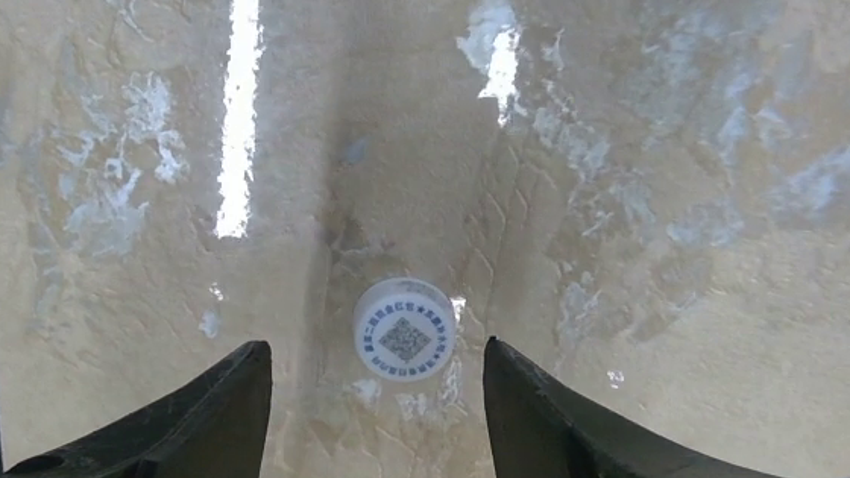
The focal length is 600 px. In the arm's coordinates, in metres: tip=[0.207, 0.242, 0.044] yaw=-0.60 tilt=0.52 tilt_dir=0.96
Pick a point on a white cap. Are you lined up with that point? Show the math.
White cap: at (404, 327)
Spot straight below the gripper: (375, 301)
Offset right in the picture ~ 0.009 m
Offset up in the picture ~ -0.007 m
Picture right, in the arm's axes = (cos(yaw), sin(yaw)) = (cos(-0.60), sin(-0.60)) = (0.825, -0.565)
Picture up, in the arm's axes = (-sin(yaw), cos(yaw)) = (0.565, 0.825)
Move = offset right * picture right + offset up * picture up = 0.009 * (0.825, -0.565) + (-0.007) * (0.565, 0.825) = (0.003, -0.011) m
New position = tip + move = (0.207, 0.242) + (0.003, -0.011) = (0.210, 0.231) m
Distance to move = sqrt(0.003**2 + (-0.011)**2) = 0.011 m
Lined up (within 0.02 m)? 0.011 < 0.02, so yes
